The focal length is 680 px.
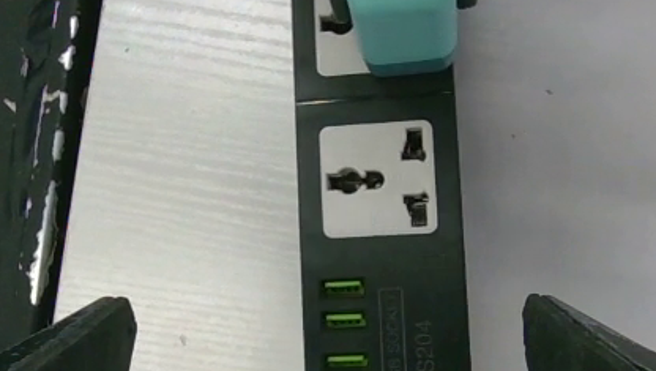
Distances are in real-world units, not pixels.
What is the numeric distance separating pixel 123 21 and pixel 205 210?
0.264 ft

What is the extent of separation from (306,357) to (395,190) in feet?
0.182

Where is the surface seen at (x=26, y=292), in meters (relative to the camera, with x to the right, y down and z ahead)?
(-0.116, 0.041, 0.260)

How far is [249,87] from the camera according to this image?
0.852ft

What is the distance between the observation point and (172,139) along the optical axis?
0.261m

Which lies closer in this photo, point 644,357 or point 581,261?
point 644,357

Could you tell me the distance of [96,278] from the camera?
258 millimetres

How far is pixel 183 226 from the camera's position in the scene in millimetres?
257

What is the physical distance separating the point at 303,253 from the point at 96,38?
0.428 ft

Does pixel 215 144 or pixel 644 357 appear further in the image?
pixel 215 144

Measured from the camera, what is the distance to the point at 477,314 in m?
0.243

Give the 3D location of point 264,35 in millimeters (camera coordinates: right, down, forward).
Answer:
(-24, -56, 261)

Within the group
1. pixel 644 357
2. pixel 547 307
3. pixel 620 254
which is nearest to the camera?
pixel 644 357

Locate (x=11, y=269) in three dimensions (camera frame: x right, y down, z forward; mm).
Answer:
(-122, 32, 261)

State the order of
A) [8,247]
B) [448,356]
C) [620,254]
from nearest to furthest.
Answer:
1. [448,356]
2. [620,254]
3. [8,247]

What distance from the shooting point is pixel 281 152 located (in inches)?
10.07

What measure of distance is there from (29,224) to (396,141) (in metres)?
0.151

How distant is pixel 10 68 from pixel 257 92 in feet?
0.324

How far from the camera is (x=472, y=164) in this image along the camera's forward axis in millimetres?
248

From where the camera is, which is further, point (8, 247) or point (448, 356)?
point (8, 247)

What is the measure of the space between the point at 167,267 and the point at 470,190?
116mm

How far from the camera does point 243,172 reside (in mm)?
257

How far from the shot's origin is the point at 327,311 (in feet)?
0.652
